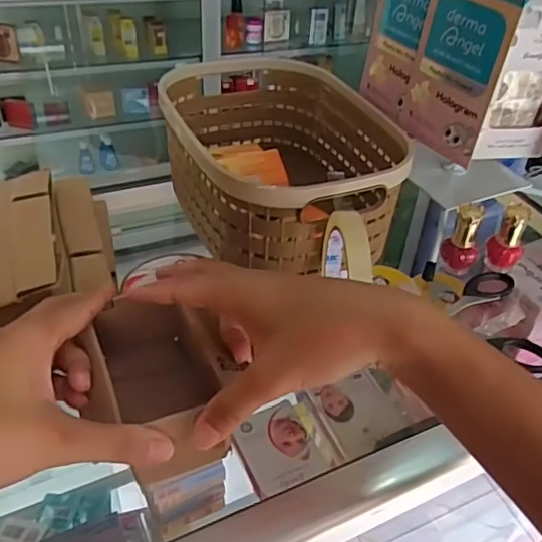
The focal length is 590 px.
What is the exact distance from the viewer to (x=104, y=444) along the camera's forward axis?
278 millimetres

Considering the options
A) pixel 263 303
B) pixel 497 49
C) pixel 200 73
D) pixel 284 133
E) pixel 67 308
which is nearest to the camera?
pixel 263 303

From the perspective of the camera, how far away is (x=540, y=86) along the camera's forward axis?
16.99 inches

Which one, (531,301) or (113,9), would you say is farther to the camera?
(113,9)

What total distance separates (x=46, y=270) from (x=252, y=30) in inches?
68.83

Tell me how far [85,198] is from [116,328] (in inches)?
5.12

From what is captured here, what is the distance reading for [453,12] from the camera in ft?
1.359

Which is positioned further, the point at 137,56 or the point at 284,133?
the point at 137,56

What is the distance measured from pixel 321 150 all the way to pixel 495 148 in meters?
0.171

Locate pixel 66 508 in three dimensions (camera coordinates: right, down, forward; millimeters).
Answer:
(-251, 293, 750)

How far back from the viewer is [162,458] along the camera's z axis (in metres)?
0.294

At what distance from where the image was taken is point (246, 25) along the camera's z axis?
194.1 centimetres

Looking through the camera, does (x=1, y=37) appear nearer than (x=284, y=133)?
No

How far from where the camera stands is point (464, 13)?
1.336 feet

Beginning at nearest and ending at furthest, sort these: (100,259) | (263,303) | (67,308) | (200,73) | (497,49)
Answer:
(263,303) → (67,308) → (497,49) → (100,259) → (200,73)

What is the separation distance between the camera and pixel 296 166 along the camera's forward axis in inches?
23.66

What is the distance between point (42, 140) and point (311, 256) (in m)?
1.561

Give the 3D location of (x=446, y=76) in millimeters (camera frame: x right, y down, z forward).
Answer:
(131, -145, 434)

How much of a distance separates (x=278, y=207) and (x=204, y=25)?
155.9 centimetres

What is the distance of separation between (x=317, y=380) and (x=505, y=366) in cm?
8.5

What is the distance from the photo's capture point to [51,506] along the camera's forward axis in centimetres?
75.5

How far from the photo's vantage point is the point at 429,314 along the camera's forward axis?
0.261 meters

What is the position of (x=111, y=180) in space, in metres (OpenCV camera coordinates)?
(-0.140, -0.080, 0.537)
